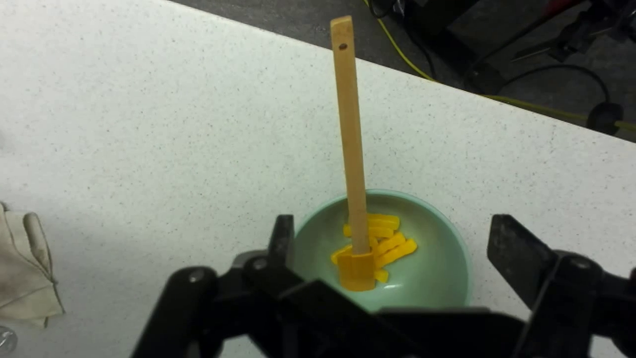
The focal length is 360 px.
For this image, determine the depth of the bowl at pixel (437, 263). In centimeters, please. Just the number. 34.4
Compute the depth of the spot at pixel (581, 206) in camera coordinates. In centimeters, please. Just the number. 37.0
Please tell me whether the spot at pixel (17, 335) or the spoon at pixel (351, 134) is farther from the camera. spot at pixel (17, 335)
